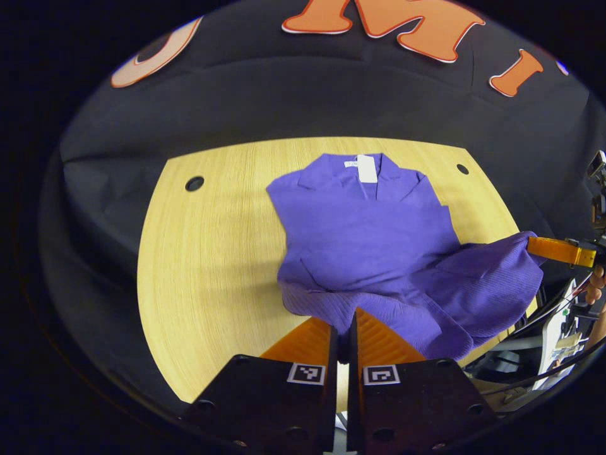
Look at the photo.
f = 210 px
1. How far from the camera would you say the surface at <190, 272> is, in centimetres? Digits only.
39.1
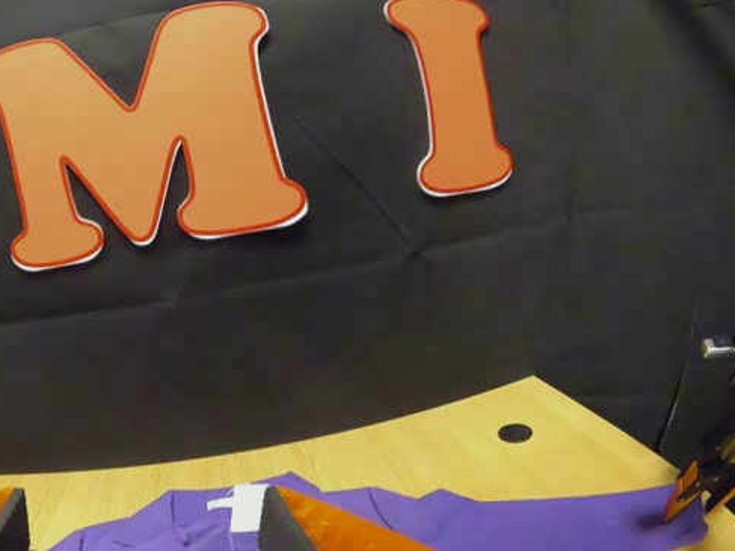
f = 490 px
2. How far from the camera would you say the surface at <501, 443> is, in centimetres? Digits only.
68.0
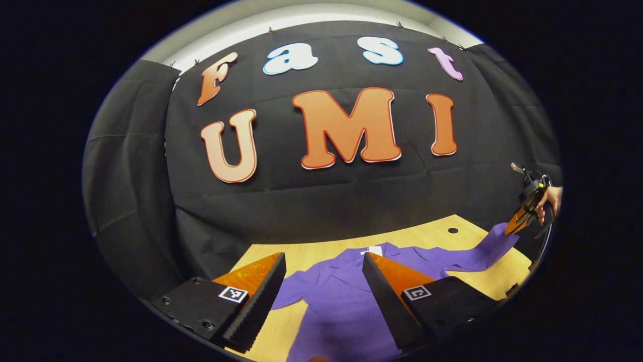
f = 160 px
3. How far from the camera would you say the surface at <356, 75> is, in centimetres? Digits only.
46.9
